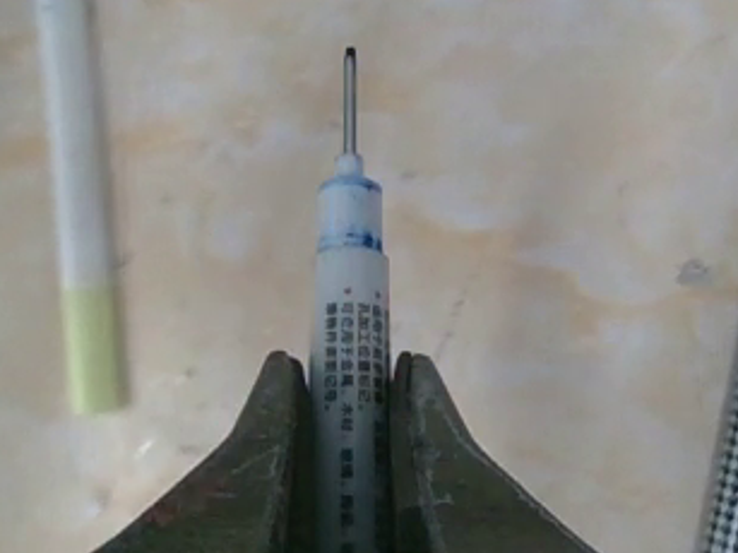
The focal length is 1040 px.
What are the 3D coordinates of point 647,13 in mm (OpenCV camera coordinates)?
(62, -59, 227)

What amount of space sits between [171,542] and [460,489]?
1.09 inches

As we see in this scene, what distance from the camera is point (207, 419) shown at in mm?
252

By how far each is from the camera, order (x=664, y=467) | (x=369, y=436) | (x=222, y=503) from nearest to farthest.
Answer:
(x=222, y=503), (x=369, y=436), (x=664, y=467)

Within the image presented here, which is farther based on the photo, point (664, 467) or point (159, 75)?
point (159, 75)

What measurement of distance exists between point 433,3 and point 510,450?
0.10 metres

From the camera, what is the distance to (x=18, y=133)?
274 millimetres

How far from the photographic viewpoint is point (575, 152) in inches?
9.06

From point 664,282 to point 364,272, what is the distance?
106 mm

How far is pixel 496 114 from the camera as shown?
23.6 centimetres

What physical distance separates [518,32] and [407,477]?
6.17 inches

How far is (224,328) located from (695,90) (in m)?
0.12

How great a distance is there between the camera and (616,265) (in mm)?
226

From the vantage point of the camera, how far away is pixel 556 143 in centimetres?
23.1

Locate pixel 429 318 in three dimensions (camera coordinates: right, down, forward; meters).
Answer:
(0.014, 0.009, 0.237)

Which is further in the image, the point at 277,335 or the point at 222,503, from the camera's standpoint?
the point at 277,335

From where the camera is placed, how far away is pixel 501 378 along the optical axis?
0.23 metres

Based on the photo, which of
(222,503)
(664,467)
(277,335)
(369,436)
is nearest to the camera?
(222,503)

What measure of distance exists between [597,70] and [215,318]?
107mm

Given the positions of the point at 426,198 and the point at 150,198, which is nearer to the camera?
the point at 426,198

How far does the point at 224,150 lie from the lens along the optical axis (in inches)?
10.07

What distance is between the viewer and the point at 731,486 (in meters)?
0.21

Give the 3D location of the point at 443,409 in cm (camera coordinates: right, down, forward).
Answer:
(0.9, 1.6, 12.4)
